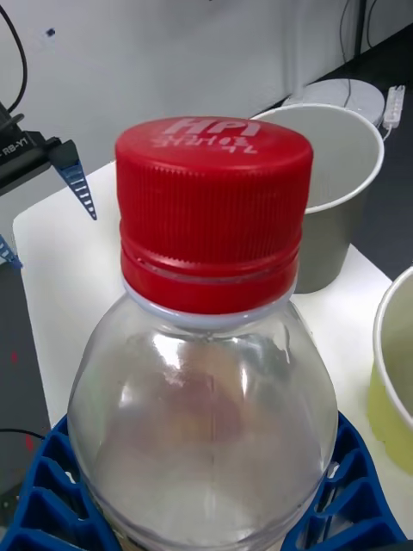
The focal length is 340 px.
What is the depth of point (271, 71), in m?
2.002
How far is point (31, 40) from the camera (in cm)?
133.5
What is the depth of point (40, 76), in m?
1.428
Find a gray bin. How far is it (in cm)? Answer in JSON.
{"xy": [346, 153], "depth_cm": 48.5}
